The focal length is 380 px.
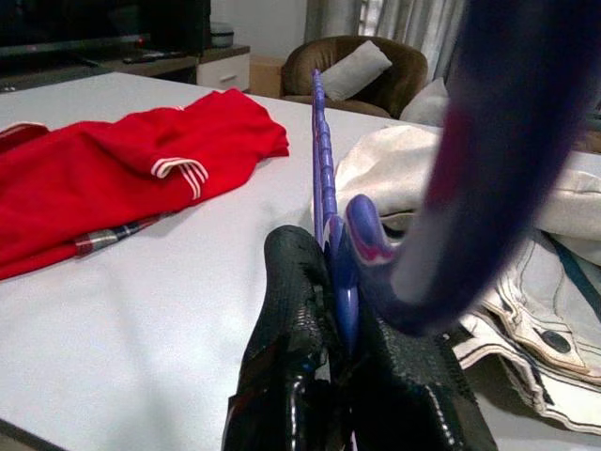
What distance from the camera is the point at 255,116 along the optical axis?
50.6 cm

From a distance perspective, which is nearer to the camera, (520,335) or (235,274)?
(520,335)

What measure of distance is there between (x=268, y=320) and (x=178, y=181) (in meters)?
0.300

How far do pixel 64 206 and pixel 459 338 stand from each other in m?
0.291

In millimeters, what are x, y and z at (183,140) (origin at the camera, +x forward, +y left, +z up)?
(421, 131, 90)

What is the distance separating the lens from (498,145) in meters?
0.062

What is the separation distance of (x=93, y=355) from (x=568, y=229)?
0.331 m

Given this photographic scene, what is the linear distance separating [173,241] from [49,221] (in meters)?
0.090

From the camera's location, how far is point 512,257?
67 mm

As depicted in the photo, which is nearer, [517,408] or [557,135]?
[557,135]

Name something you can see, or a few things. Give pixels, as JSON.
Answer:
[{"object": "purple bar", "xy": [320, 160]}]

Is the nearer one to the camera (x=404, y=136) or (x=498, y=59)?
(x=498, y=59)

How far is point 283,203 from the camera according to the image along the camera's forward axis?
395 mm

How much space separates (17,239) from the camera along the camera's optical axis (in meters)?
0.269

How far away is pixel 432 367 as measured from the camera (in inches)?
2.56

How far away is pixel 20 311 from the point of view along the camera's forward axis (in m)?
0.239

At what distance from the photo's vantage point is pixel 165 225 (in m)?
0.335

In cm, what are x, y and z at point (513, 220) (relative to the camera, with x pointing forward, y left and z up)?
(6.4, -3.6, 0.0)
